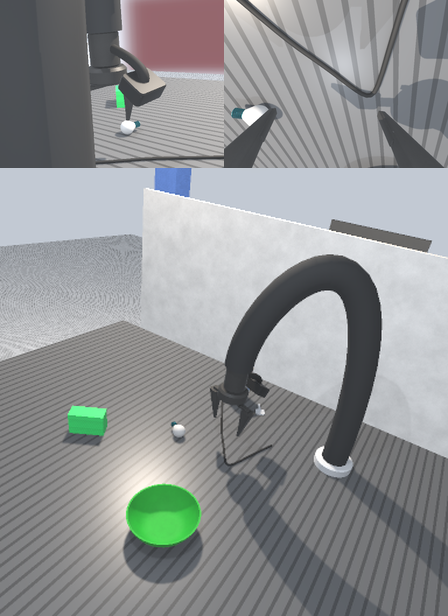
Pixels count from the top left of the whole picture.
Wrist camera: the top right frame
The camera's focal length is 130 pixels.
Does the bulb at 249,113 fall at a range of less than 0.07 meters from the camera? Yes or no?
no

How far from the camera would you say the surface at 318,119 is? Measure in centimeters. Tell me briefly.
Looking through the camera, the surface at 318,119 is about 19.5 centimeters away.

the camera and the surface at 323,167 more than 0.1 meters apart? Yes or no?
yes

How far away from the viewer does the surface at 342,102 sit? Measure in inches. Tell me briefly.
The depth of the surface at 342,102 is 7.0 inches.

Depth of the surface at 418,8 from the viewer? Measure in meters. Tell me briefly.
Looking through the camera, the surface at 418,8 is about 0.125 meters away.

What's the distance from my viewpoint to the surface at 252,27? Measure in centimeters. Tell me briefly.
From where the picture was taken, the surface at 252,27 is about 12.5 centimeters away.

